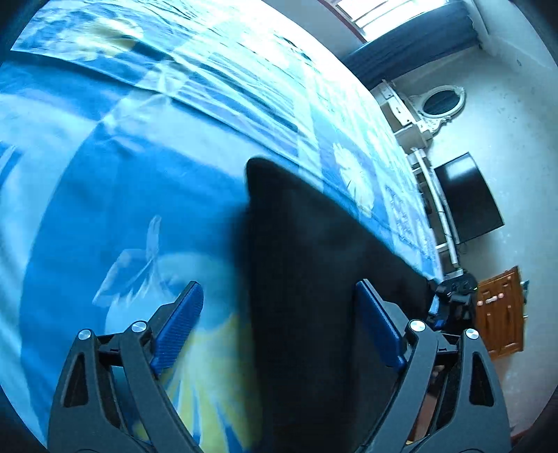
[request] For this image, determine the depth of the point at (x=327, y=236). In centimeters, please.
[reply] ~13.8 centimeters
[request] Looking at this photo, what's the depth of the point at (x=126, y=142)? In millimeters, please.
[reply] ~108 millimeters
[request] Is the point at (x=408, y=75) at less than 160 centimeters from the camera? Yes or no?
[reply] no
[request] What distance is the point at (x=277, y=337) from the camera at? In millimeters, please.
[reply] ~105 millimeters
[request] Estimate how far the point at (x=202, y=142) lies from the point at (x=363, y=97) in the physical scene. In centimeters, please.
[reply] ~105.8 centimeters
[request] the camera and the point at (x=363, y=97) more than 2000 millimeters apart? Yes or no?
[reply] no
